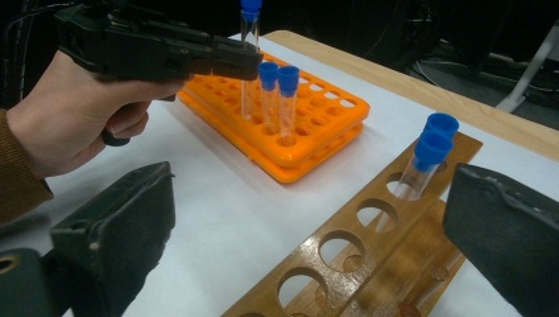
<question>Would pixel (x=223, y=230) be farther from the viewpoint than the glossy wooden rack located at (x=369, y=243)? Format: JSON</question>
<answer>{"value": true}</answer>
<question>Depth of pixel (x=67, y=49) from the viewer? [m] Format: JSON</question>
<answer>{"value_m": 0.182}</answer>
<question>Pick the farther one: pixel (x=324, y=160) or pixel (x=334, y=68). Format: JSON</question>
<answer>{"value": "pixel (x=334, y=68)"}</answer>
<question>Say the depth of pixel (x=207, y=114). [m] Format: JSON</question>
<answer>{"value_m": 0.341}</answer>
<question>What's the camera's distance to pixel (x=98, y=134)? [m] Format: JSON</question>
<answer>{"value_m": 0.217}</answer>
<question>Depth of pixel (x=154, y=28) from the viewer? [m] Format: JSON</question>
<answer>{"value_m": 0.220}</answer>
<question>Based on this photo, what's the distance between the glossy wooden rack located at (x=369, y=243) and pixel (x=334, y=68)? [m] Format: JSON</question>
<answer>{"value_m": 0.368}</answer>
